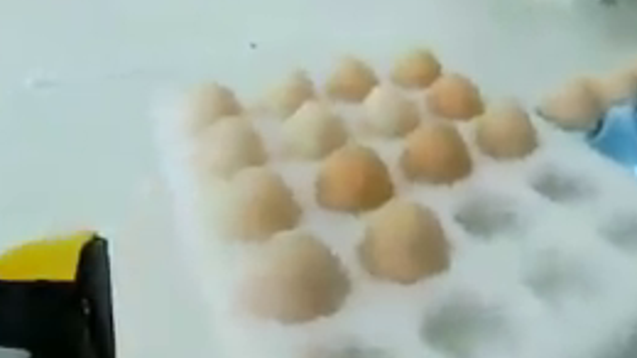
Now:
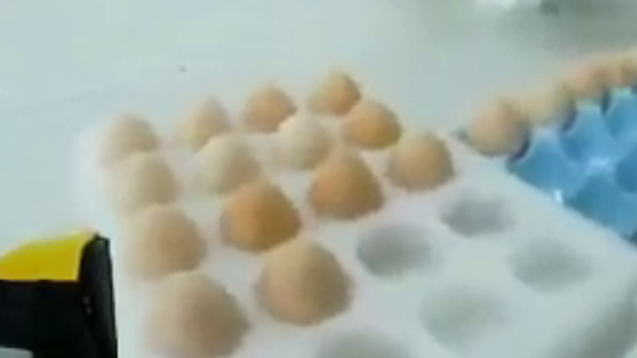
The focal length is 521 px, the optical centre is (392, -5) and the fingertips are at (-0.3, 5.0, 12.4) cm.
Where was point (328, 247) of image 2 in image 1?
[430, 208]
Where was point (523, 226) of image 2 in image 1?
[605, 196]
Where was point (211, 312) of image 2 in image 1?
[315, 271]
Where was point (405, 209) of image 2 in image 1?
[495, 176]
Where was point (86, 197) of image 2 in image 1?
[168, 164]
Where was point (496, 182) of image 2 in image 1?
[577, 155]
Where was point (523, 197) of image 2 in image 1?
[603, 169]
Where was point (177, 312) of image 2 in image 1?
[280, 272]
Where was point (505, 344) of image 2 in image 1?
[599, 304]
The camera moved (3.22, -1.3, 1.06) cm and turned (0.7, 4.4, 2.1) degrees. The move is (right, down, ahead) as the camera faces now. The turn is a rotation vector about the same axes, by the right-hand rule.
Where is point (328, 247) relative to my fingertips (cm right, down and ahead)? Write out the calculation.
In image 1: (430, 208)
Lens distortion: too large to triangulate
Depth by eye ~ 23.3 cm
Right of the camera ~ -3.1 cm
Down from the camera ~ 12.4 cm
From the fingertips = (right, down, depth) - fingertips = (-3.1, 12.4, 23.3) - (-0.3, 5.0, 12.4) = (-2.8, 7.4, 10.9) cm
Between the fingers? no
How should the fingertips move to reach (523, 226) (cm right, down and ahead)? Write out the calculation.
In image 1: (605, 196)
Lens distortion: too large to triangulate
Depth by eye ~ 24.8 cm
Right of the camera ~ 6.9 cm
Down from the camera ~ 12.1 cm
From the fingertips = (right, down, depth) - fingertips = (6.9, 12.1, 24.8) - (-0.3, 5.0, 12.4) = (7.2, 7.1, 12.4) cm
Between the fingers? no
